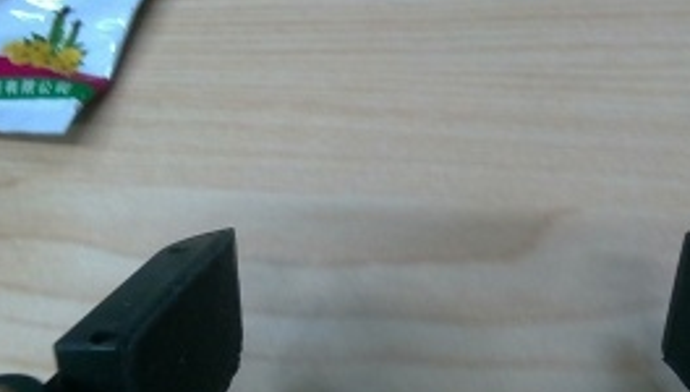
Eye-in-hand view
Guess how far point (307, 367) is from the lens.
Looks like 113 millimetres.

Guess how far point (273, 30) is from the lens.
Looks like 172 millimetres.

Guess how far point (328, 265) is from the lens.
Looks like 126 millimetres.

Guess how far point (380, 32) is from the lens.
Looks like 165 millimetres.

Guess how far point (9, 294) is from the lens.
Looks like 135 millimetres.

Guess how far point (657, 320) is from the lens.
Looks like 106 millimetres.

